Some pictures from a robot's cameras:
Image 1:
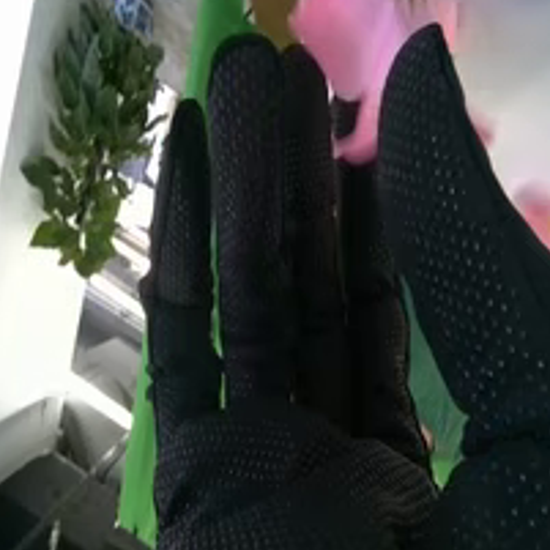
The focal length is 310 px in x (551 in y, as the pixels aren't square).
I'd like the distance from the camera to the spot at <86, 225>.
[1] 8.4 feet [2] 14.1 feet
1
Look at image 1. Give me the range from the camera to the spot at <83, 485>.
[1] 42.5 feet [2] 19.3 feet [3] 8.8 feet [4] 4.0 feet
3
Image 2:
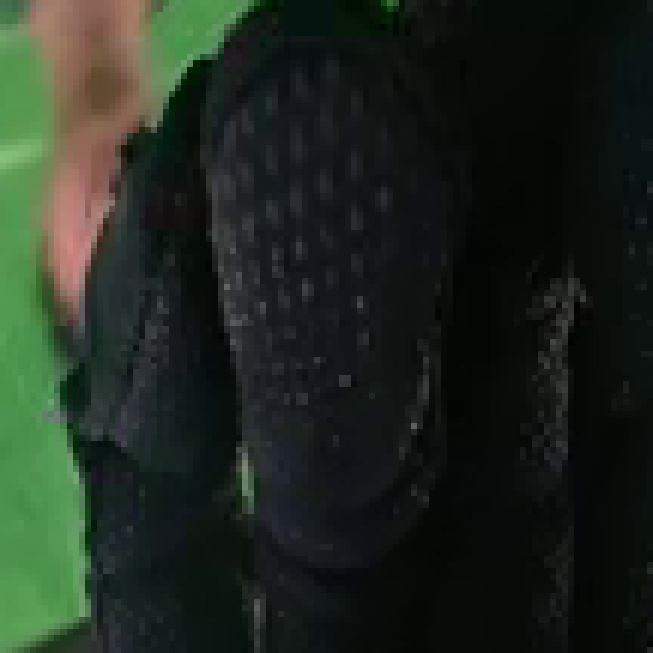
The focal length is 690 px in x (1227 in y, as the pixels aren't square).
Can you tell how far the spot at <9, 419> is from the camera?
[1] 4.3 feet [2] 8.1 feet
1
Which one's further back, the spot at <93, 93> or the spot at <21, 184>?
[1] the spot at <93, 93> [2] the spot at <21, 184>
2
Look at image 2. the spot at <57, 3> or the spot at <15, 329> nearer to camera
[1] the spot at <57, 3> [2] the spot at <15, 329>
1
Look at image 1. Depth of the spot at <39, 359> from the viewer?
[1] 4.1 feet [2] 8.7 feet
2
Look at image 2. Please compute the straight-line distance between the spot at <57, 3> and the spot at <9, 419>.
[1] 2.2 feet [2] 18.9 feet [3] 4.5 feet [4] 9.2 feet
1
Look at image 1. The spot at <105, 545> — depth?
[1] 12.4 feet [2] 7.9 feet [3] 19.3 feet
2
